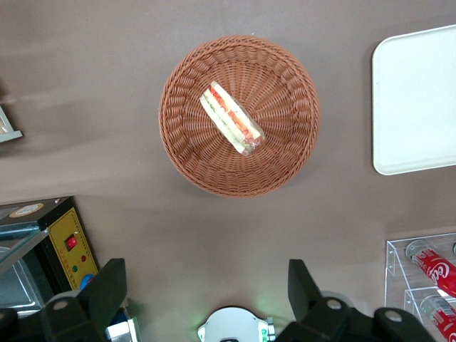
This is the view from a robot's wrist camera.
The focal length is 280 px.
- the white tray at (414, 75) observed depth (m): 0.516
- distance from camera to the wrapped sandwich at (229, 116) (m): 0.465
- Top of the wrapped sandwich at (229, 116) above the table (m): 0.129
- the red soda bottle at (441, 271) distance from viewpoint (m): 0.542
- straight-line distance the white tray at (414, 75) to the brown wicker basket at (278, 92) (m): 0.257
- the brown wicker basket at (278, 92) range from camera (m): 0.521
